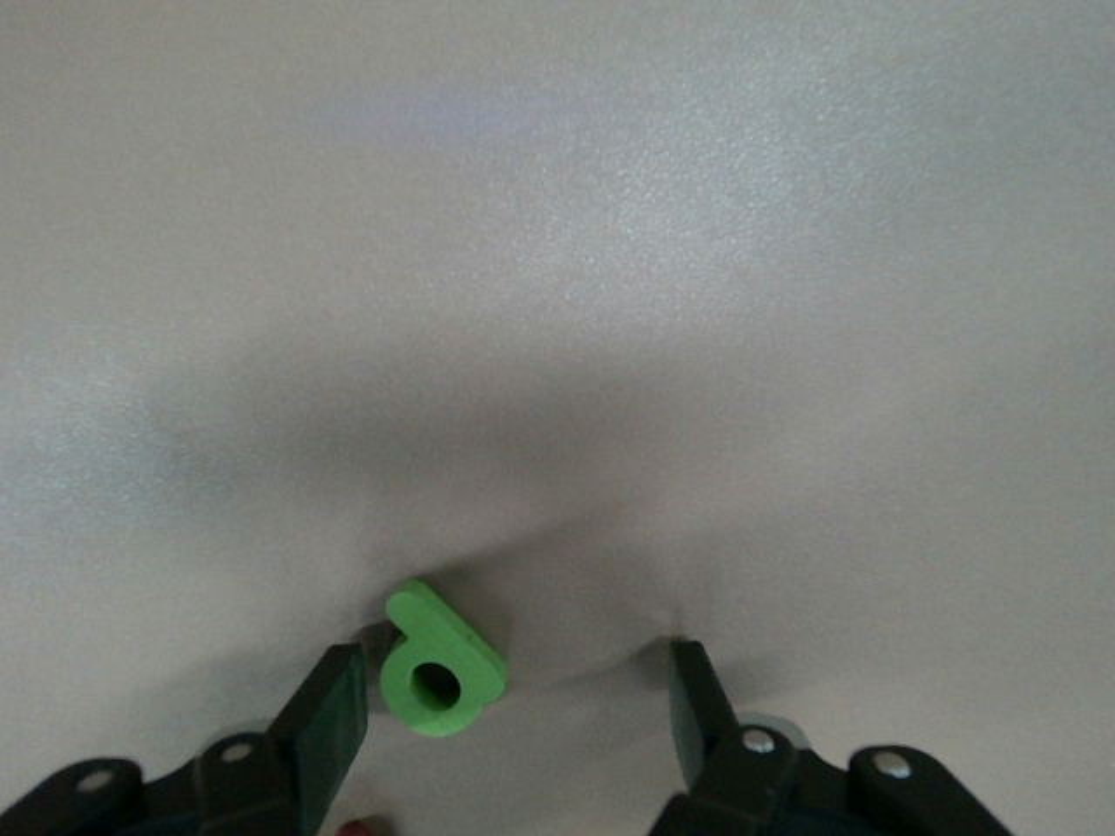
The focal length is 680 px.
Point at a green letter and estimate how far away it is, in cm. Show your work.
Position in the image: (439, 662)
Edges: (387, 704), (467, 624)
Apparent size = sqrt((467 - 387)^2 + (704 - 624)^2) = 113 px
Actual size: about 2.5 cm
Depth = focal length * actual size / apparent size = 680 * 2.5 / 113 = 15.0 cm
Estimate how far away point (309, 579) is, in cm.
15.1
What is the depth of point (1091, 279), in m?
0.139
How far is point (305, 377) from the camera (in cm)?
14.4
